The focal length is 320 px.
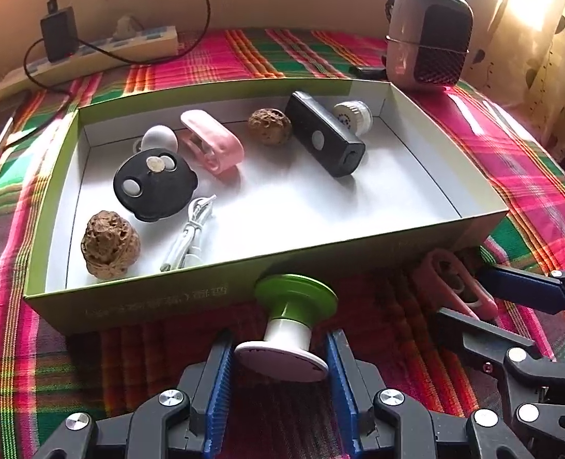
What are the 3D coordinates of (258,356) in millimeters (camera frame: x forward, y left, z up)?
(99, 8, -42)

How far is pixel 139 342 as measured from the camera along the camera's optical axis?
11.9cm

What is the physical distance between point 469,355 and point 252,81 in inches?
8.13

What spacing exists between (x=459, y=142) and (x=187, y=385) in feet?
0.97

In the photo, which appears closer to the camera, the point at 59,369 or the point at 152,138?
the point at 59,369

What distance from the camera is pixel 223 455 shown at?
95mm

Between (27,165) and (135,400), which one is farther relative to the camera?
(27,165)

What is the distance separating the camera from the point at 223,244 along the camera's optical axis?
0.15 meters

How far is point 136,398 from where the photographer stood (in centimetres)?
10.4

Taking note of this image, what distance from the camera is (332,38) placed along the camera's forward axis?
0.44 metres

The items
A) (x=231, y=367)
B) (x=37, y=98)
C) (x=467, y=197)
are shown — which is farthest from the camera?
(x=37, y=98)

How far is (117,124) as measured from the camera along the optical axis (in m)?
0.19

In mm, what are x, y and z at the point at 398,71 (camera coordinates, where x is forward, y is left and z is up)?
(303, -126, 175)

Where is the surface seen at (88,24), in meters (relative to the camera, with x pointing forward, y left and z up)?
(0.338, 0.286, 0.316)

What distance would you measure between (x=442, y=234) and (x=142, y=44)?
0.37 meters

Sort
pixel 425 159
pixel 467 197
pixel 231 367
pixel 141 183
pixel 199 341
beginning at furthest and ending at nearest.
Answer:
pixel 425 159
pixel 467 197
pixel 141 183
pixel 199 341
pixel 231 367

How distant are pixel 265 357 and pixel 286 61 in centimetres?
34.0

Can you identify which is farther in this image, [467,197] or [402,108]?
[402,108]

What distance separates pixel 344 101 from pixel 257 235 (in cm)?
14.4

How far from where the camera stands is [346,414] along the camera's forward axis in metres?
0.07

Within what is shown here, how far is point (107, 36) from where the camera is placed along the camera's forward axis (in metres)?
0.36

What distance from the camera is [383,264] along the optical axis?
146 millimetres

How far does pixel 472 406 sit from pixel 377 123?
22.1 centimetres
